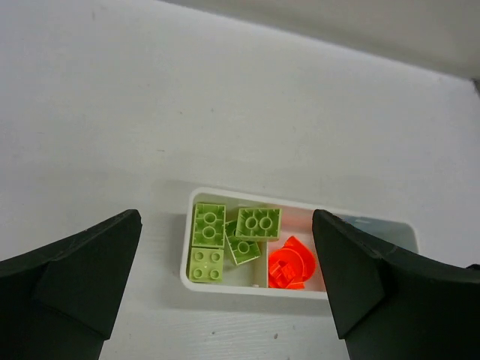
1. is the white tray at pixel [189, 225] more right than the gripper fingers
No
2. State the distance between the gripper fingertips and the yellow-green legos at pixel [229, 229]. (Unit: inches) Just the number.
7.0
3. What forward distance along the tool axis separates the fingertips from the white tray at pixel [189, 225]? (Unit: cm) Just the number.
6.1
